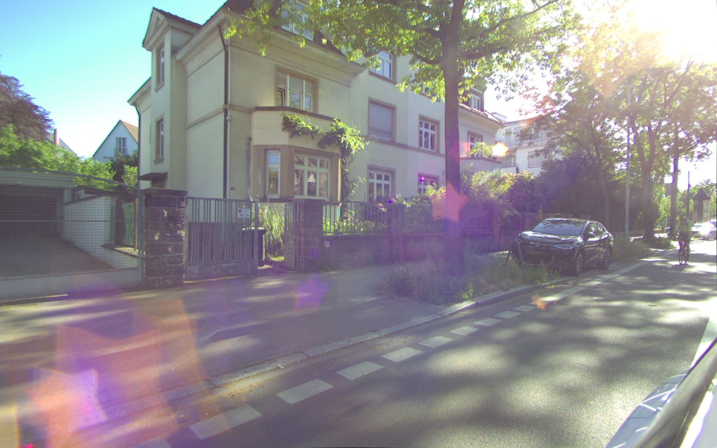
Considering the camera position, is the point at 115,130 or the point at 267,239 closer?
the point at 267,239

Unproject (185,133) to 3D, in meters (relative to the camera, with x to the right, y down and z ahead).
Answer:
(-7.34, -3.62, 16.18)

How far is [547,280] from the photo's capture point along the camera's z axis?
920 centimetres

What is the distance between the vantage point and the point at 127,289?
6690 millimetres

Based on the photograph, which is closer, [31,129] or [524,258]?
[524,258]

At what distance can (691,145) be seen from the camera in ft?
108

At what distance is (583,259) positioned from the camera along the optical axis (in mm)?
10872

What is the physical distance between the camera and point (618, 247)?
14.8 meters

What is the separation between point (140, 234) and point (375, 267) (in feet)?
18.5

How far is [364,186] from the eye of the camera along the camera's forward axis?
58.0 feet

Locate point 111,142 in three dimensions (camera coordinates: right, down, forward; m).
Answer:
(-34.63, -10.60, 53.11)

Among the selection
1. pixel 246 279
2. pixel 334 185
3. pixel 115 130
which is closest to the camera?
pixel 246 279

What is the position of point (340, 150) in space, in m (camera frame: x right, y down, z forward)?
(-0.56, -2.75, 15.30)

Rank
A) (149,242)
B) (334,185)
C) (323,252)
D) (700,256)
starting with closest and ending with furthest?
1. (149,242)
2. (323,252)
3. (334,185)
4. (700,256)

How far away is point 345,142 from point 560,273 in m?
8.68

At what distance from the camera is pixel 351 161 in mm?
17107

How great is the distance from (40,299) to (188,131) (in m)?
11.6

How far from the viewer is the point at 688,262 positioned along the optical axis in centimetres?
1388

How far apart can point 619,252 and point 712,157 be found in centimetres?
2734

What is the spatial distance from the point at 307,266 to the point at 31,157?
87.9 ft

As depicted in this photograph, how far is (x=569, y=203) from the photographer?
2668 centimetres

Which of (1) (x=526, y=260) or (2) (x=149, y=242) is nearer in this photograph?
(2) (x=149, y=242)

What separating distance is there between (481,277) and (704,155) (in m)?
35.5
